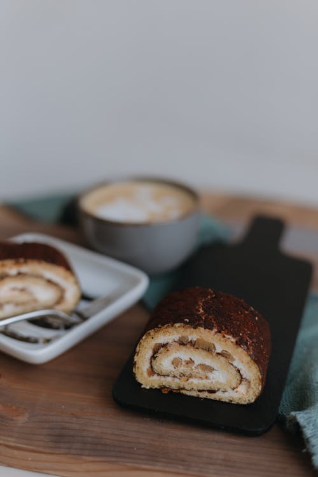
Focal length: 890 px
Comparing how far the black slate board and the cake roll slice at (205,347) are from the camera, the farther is the black slate board.
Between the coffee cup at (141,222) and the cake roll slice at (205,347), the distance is 0.184m.
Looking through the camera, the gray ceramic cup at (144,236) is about 0.732m away.
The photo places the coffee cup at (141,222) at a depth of 0.753m.
